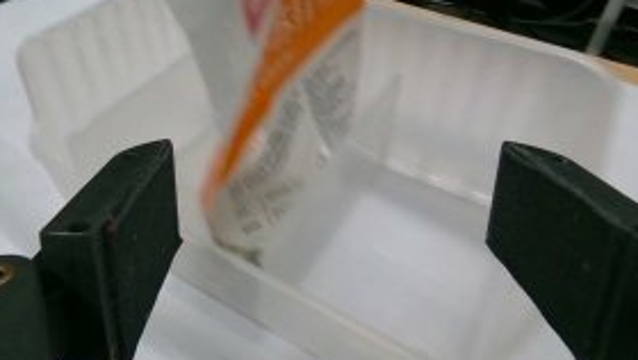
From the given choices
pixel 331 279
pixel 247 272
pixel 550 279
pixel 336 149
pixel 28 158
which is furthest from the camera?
pixel 28 158

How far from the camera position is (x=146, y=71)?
27.5 centimetres

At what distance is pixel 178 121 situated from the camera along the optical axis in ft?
0.85

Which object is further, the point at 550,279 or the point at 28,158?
the point at 28,158

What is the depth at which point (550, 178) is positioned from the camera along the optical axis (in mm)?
87

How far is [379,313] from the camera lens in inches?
8.93

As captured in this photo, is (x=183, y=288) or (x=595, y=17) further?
(x=595, y=17)

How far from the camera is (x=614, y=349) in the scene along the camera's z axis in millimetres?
75

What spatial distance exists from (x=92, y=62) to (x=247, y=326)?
0.497ft

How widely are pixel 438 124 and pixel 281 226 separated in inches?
4.49

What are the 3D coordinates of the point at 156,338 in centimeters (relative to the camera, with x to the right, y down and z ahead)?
(-7.0, 6.8, 21.2)

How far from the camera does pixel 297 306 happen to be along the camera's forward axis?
0.580 ft

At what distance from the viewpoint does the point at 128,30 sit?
257 millimetres

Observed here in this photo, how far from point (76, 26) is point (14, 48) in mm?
200

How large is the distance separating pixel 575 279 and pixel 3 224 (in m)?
0.27

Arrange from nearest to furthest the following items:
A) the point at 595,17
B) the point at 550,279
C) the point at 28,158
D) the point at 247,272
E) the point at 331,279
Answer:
the point at 550,279 < the point at 247,272 < the point at 331,279 < the point at 28,158 < the point at 595,17

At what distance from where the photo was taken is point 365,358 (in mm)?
176

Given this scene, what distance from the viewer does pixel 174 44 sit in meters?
0.29

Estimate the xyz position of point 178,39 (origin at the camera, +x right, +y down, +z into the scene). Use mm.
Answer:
(-84, -84, 289)

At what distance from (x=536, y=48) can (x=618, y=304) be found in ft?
0.58

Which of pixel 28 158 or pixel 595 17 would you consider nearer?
pixel 28 158

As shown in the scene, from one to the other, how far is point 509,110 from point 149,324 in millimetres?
192

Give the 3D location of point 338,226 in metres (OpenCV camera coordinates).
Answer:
(0.010, 0.024, 0.258)
